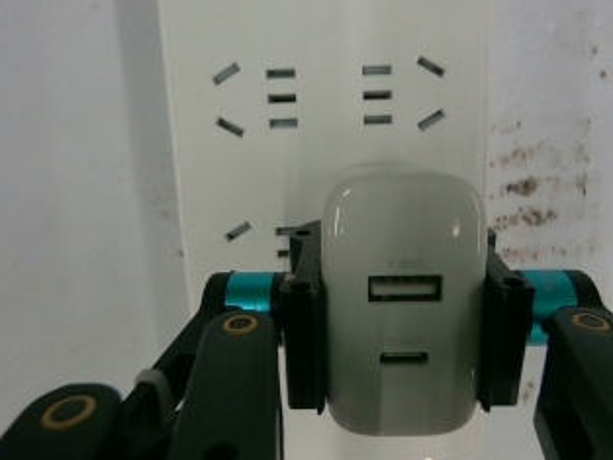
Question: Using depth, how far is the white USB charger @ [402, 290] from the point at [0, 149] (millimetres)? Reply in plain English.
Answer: Straight line: 147 mm.

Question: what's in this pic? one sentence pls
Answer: A black gripper with teal accents is holding a white charger with two USB ports in front of a white multi-outlet power strip.

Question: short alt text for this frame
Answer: Gripper holding charger at power strip

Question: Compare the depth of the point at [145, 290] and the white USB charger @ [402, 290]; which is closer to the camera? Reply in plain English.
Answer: The white USB charger @ [402, 290] is the nearer one.

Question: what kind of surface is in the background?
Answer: A whitish surface with brown stains

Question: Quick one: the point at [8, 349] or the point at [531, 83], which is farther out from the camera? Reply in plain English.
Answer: It's the point at [8, 349].

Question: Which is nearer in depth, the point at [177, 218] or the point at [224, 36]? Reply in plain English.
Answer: The point at [224, 36], it seems.

